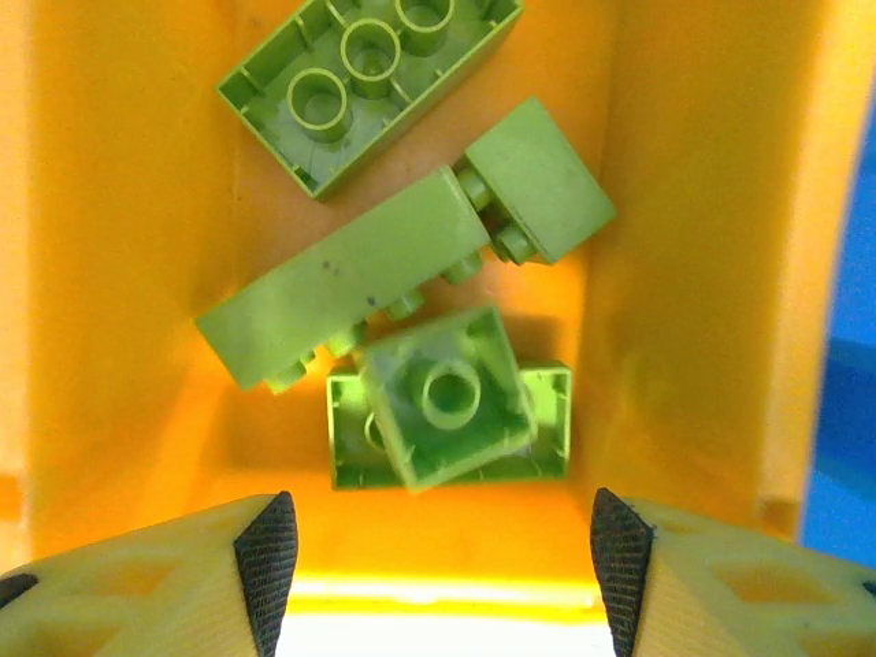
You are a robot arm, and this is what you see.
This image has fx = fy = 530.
Not the length, the width: how wide is the green lego at (424, 233)?
0.7 inches.
To grasp the green brick at (524, 177), what opening width is needed?
0.9 inches.
What length does the green lego at (424, 233) have?
A) 2.4 inches
B) 4.0 inches
C) 6.5 inches
D) 1.5 inches
A
How far into the scene is the yellow-orange bin at (713, 112), counting from the camera?
A) 3.7 inches
B) 6.9 inches
A
